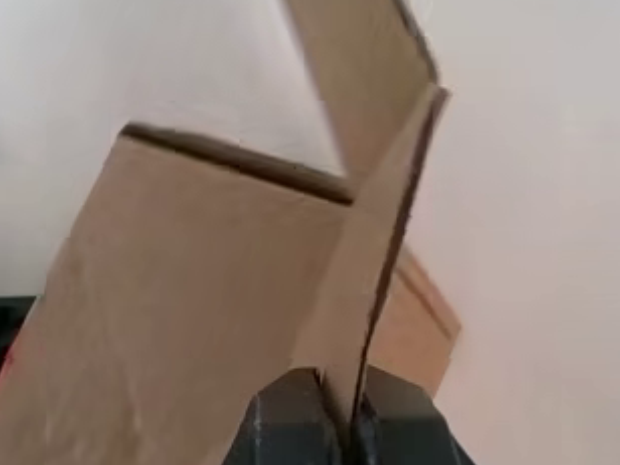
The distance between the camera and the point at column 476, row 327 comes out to eight inches.
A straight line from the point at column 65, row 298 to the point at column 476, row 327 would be four inches long.
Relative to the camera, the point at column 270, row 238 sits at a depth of six inches.
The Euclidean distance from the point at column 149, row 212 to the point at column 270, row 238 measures one inch.
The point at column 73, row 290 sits six inches from the camera.
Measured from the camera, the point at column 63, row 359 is six inches away.
